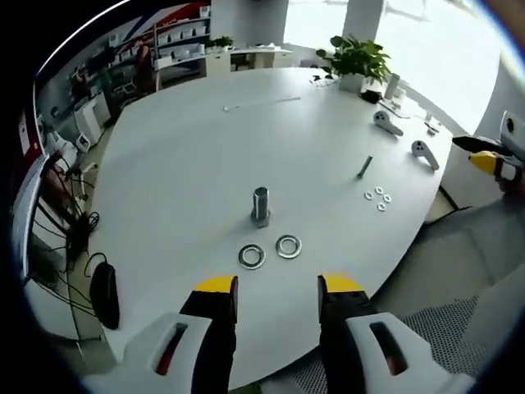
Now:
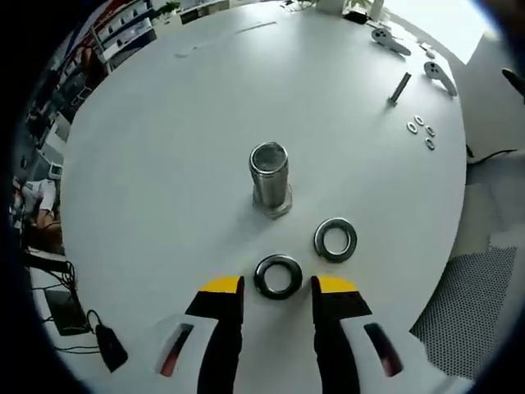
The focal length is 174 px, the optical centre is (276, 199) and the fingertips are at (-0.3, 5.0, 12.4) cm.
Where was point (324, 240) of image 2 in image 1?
[282, 246]
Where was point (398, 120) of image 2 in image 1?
[361, 188]
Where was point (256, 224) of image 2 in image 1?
[245, 229]
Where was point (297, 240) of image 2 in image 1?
[267, 242]
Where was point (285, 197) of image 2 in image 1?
[266, 216]
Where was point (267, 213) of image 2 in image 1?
[256, 223]
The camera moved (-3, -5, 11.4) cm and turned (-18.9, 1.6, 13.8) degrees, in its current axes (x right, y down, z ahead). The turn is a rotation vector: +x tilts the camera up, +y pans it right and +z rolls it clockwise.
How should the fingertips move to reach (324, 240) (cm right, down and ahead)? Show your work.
In image 1: (282, 246)
Lens distortion: small
Without the rotation = (282, 246) rotated by (18.9, -1.6, -13.8) degrees = (281, 186)
Parallax in y = 186 - 240 = -54 px
Pixels from centre = 186 - 199 = -13 px
Depth = (focal length · move down - pixels from centre · move ahead) / parallax = (174 · (-5) - (-13) · 11.4) / (-54) = (-870 - (-148.2)) / (-54) = -721.8 / (-54) = 13.4 cm
Right of the camera ≈ 3.9 cm
Down from the camera ≈ 3.3 cm
Offset = (right, down, depth) - fingertips = (3.9, 3.3, 13.4) - (-0.3, 5.0, 12.4) = (4.2, -1.7, 1.0) cm
Is that point where the fingertips would close? maybe
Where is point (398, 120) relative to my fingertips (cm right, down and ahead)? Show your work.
In image 1: (361, 188)
Lens distortion: too large to triangulate
Depth by eye ≈ 17.2 cm
Right of the camera ≈ 16.3 cm
Down from the camera ≈ -10.6 cm
Offset = (right, down, depth) - fingertips = (16.3, -10.6, 17.2) - (-0.3, 5.0, 12.4) = (16.6, -15.6, 4.8) cm
Is that point where the fingertips would close? no
